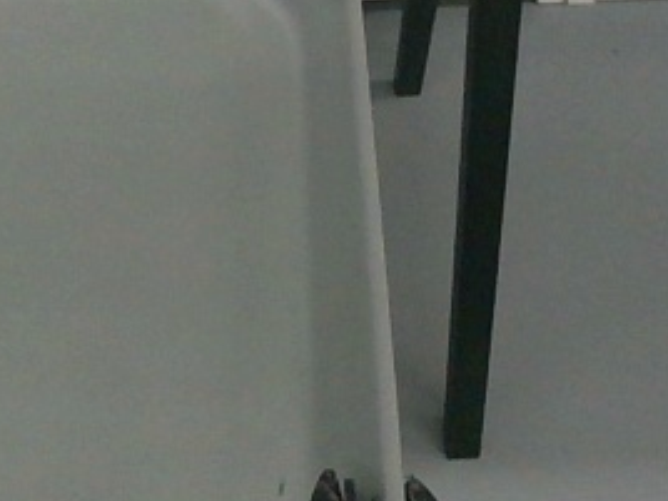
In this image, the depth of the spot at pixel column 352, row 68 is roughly 14 centimetres.
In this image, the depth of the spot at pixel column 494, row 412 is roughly 113 centimetres.
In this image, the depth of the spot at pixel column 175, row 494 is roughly 11 centimetres.
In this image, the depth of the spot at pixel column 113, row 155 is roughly 14 centimetres.
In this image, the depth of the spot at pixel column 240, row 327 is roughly 12 centimetres.
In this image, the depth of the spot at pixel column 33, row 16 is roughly 16 centimetres.
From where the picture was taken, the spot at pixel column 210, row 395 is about 12 centimetres away.
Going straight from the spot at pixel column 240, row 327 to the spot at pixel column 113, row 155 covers 4 centimetres.
